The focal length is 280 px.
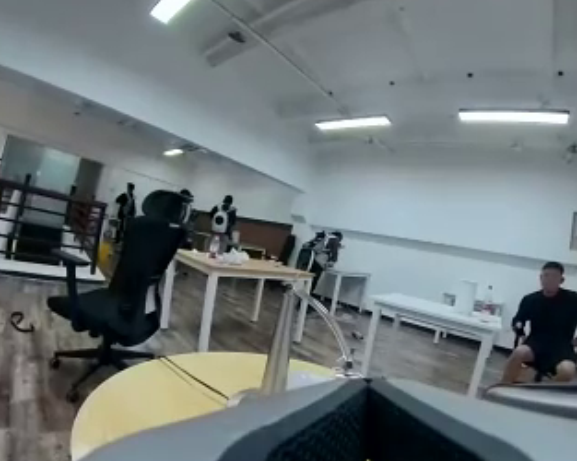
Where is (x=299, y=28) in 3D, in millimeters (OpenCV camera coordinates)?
(15, -2228, 2752)

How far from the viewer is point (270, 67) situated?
3850 mm

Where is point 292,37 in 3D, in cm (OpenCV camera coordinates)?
(-6.3, -238.3, 313.5)

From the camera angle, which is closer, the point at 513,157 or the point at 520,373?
the point at 520,373

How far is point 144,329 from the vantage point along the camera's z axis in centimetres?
146.2

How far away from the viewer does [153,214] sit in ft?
4.573

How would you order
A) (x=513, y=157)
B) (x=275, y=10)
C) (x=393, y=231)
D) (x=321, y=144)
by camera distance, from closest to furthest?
(x=275, y=10) → (x=513, y=157) → (x=393, y=231) → (x=321, y=144)

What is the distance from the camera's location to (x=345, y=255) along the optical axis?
4.966 m

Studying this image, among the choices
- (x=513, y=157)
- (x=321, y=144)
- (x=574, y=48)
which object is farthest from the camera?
(x=321, y=144)

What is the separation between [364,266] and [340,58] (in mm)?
3271

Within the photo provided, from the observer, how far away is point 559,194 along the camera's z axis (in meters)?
2.619

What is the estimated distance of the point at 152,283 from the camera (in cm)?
152.8

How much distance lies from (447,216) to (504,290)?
1397 millimetres

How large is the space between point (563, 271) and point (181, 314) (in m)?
3.681

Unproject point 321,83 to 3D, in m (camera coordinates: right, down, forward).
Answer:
(0.409, -2.175, 3.871)

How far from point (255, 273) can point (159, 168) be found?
5663mm

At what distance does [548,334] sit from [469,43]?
2.943 m

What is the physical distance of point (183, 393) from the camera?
0.500 metres

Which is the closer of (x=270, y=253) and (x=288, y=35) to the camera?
(x=288, y=35)

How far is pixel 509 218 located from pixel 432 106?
196.7cm

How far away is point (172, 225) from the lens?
4.889ft

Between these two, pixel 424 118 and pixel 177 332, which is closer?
pixel 177 332

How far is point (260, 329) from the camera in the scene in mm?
3021
